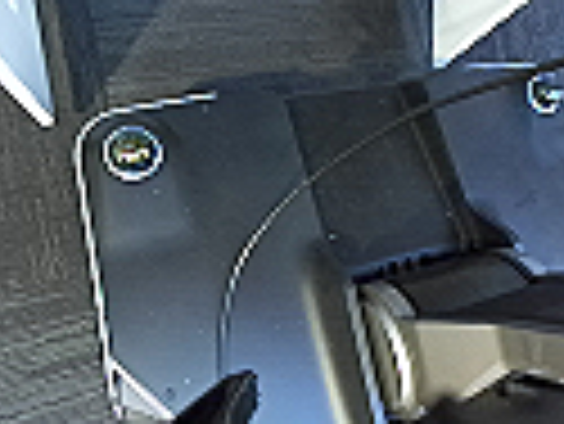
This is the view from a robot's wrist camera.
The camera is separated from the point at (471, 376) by 274 mm.
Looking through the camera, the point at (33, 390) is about 605 mm away.
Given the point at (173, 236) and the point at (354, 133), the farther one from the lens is the point at (354, 133).
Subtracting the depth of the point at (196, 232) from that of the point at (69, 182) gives 242 mm.
